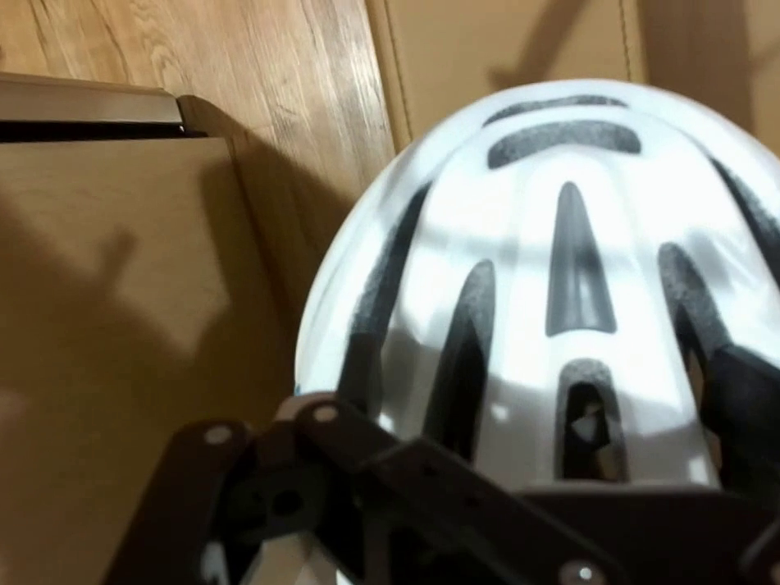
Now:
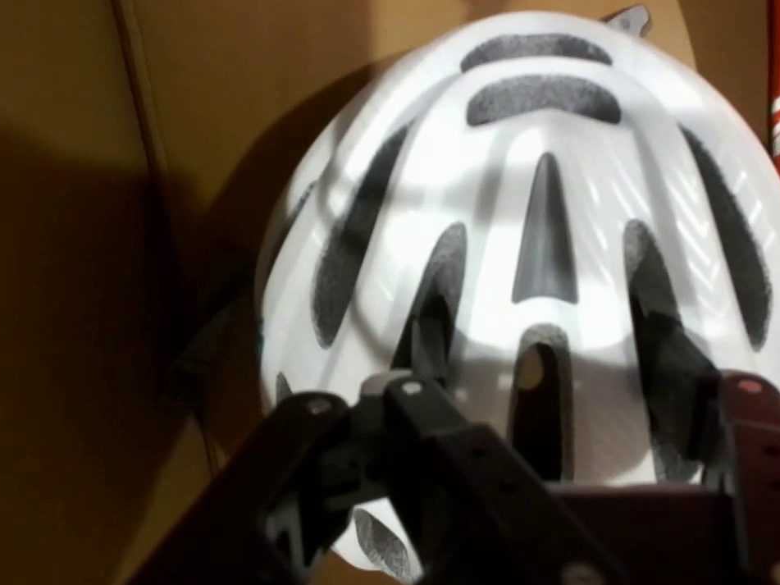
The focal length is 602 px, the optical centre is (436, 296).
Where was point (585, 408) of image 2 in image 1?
moved
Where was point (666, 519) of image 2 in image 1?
on the gripper
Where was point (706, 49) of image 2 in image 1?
out of view
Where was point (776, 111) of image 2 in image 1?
out of view
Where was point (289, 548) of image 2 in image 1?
on the gripper
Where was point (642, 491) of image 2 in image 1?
on the gripper
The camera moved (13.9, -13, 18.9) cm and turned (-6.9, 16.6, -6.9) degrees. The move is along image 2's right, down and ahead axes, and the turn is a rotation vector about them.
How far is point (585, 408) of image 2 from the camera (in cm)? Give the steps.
Match in image 1: it moved, so can't triangulate
Depth ≈ 15.3 cm
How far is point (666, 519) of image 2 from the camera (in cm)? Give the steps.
Match in image 1: it moves with the camera, so can't triangulate
Depth ≈ 9.1 cm
